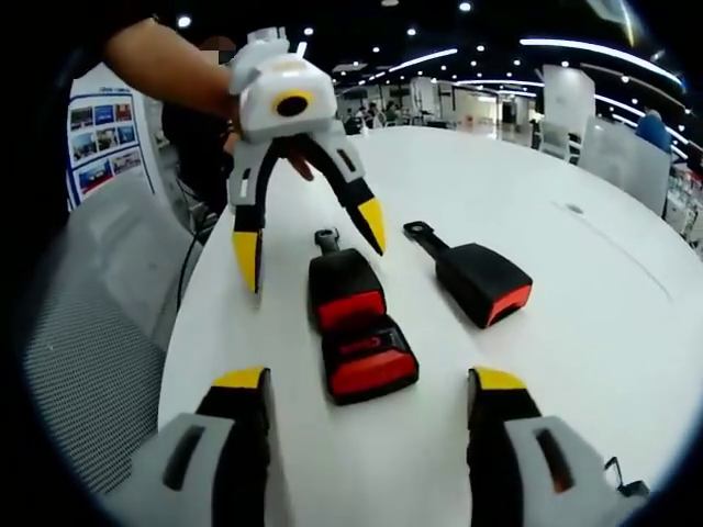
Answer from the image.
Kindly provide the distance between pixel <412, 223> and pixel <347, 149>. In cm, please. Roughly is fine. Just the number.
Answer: 11
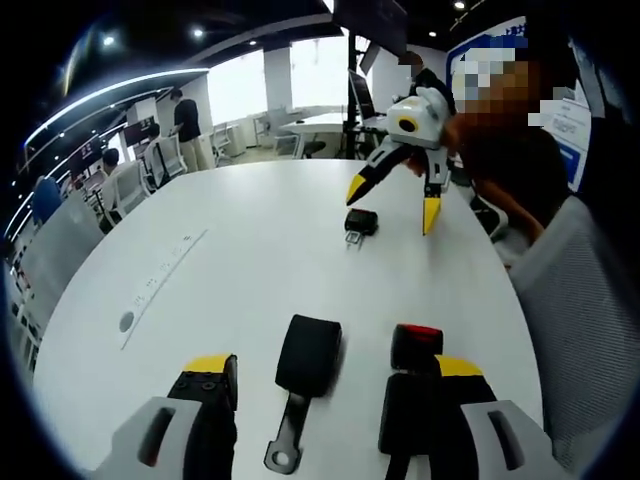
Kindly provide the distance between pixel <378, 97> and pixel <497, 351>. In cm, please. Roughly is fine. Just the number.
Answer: 429
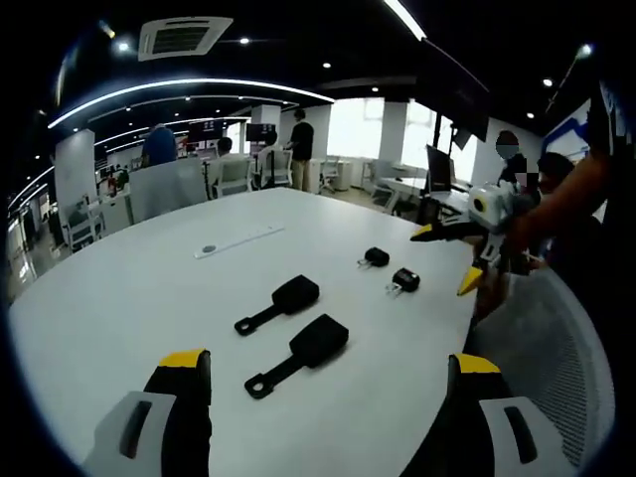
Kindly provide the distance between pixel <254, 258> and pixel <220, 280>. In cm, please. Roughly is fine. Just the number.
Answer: 11
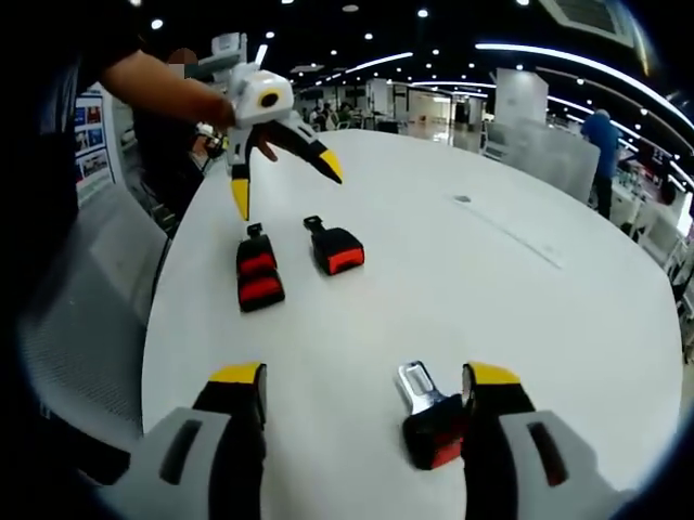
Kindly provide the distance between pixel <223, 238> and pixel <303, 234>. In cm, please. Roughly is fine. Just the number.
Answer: 15
